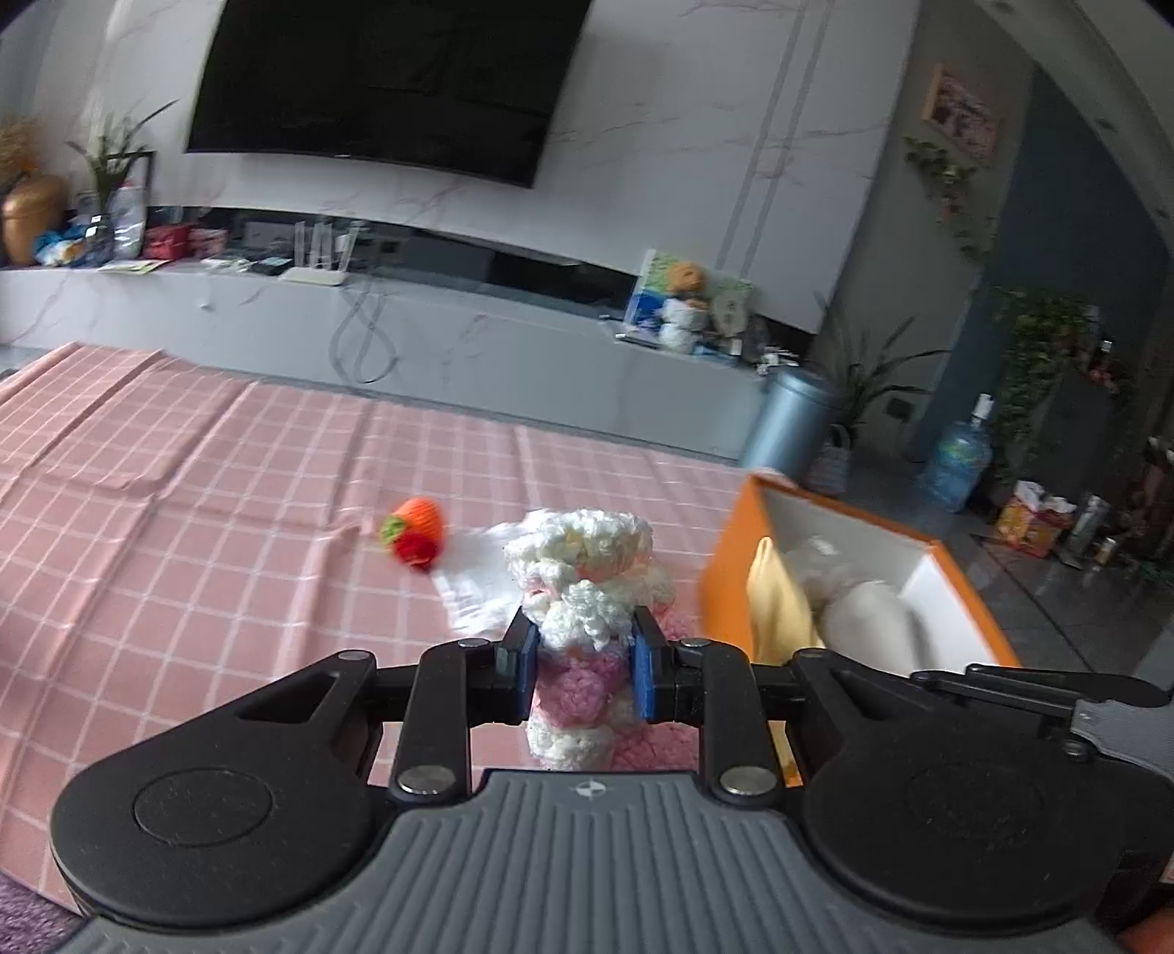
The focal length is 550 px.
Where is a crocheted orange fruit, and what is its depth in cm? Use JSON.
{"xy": [413, 531], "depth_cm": 39.6}
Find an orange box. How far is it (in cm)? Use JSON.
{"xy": [910, 561], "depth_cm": 46.7}
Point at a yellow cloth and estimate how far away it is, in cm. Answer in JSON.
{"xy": [780, 610], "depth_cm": 18.2}
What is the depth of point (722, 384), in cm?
177.3
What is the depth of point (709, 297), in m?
1.796
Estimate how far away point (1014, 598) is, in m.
1.645
